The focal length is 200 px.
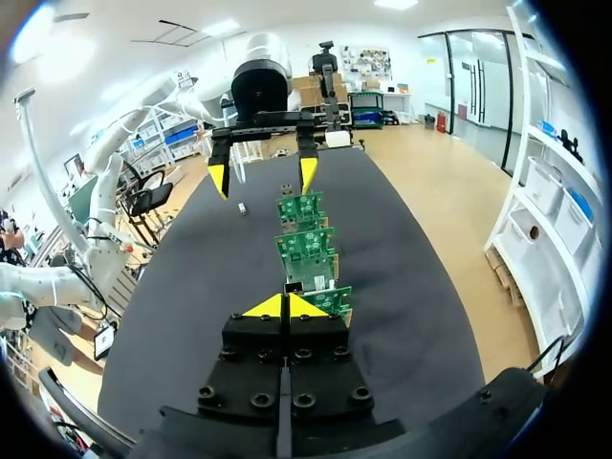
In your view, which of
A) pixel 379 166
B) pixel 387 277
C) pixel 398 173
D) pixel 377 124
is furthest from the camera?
pixel 377 124

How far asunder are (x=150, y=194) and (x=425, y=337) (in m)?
1.93

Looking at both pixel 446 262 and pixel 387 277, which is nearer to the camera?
pixel 387 277

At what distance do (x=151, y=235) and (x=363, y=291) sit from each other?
5.767 feet

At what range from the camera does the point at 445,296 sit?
0.802ft

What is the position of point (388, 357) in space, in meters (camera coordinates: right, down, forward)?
(0.126, 0.179, 0.206)

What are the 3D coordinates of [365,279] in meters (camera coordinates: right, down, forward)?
(0.119, 0.093, 0.315)

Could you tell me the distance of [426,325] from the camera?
22.1 centimetres

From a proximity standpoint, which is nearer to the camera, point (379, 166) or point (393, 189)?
point (393, 189)

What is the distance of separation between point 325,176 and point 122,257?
0.78 meters

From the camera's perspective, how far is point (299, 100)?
10.560ft

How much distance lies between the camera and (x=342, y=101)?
3036mm

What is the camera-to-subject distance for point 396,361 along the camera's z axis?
0.646 ft

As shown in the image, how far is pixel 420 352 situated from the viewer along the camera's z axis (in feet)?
0.64

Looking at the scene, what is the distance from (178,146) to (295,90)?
285.3 cm

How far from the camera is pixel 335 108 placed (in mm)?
2115

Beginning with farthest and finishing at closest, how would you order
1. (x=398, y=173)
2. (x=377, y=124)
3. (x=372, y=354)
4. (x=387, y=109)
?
1. (x=387, y=109)
2. (x=377, y=124)
3. (x=398, y=173)
4. (x=372, y=354)

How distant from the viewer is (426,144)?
2.47 m

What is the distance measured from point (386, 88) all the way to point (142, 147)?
477.0 centimetres

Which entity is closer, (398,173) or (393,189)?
(393,189)

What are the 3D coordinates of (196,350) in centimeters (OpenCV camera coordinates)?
(-16.0, 20.8, 25.6)

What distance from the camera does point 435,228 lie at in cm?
127.2

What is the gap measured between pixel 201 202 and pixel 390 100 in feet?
14.64
